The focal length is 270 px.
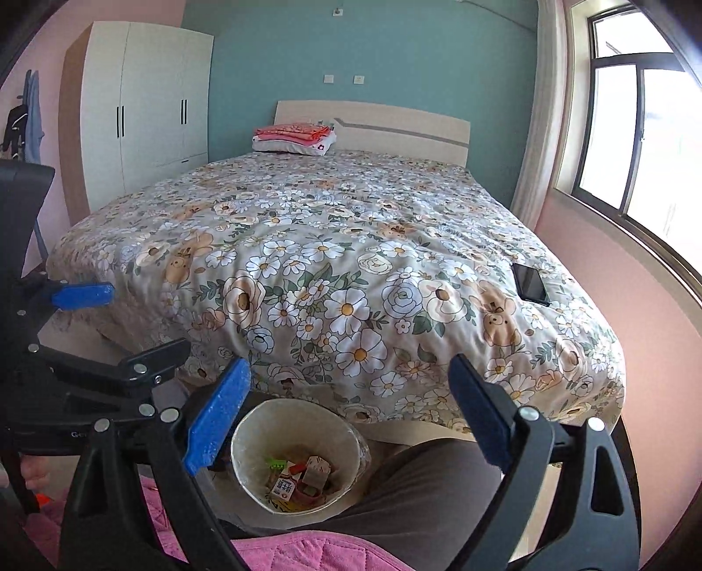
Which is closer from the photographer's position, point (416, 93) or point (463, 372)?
point (463, 372)

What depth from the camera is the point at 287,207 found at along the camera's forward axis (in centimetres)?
73.0

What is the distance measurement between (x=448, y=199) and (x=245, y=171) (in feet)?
3.509

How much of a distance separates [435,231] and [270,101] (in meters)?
2.429

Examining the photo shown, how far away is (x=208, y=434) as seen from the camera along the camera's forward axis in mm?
78

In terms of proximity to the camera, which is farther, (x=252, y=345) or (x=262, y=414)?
(x=262, y=414)

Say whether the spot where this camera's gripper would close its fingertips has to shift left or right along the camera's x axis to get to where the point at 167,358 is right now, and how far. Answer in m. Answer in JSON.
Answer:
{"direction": "left", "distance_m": 0.098}

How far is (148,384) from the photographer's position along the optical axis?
9.5 centimetres

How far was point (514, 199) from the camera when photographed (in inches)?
76.91

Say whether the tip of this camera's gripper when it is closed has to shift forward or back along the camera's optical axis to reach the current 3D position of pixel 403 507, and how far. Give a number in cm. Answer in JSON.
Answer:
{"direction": "forward", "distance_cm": 9.0}

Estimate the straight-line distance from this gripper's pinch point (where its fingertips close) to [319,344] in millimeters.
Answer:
282

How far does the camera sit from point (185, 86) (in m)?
1.726

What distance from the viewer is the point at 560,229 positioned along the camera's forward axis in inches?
55.49

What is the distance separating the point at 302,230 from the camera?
603mm

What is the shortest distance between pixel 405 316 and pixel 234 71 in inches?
120.39

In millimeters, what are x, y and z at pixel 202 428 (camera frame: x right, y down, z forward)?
(-51, 49, 75)

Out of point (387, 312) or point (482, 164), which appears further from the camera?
point (482, 164)

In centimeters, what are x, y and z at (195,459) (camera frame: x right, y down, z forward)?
(-5.1, 5.7, 6.6)

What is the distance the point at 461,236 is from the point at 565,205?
1.436 metres

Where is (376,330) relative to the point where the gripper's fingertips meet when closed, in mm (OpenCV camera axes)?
(40, 27, 264)

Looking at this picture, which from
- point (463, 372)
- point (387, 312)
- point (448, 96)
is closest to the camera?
point (463, 372)

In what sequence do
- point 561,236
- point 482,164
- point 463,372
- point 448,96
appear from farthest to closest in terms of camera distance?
1. point 482,164
2. point 448,96
3. point 561,236
4. point 463,372

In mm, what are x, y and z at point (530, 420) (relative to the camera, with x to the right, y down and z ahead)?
(65, 48, 72)

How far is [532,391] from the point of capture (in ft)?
1.169

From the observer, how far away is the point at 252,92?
206.7 centimetres

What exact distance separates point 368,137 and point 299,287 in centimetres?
213.7

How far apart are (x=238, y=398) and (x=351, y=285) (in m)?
0.333
